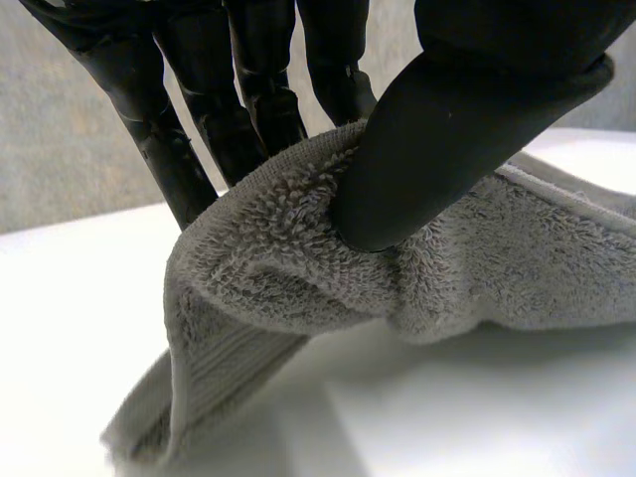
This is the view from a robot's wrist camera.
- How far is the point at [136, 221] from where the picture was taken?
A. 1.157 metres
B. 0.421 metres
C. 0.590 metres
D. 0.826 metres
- C
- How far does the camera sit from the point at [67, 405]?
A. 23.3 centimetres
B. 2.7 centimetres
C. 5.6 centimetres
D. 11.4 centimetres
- A
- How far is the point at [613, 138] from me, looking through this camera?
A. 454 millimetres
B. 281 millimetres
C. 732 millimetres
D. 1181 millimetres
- C
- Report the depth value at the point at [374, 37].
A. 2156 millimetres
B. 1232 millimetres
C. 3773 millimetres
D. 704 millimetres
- D
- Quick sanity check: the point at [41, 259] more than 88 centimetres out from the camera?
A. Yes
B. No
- B
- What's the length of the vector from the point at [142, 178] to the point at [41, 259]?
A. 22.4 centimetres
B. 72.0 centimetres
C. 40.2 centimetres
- A
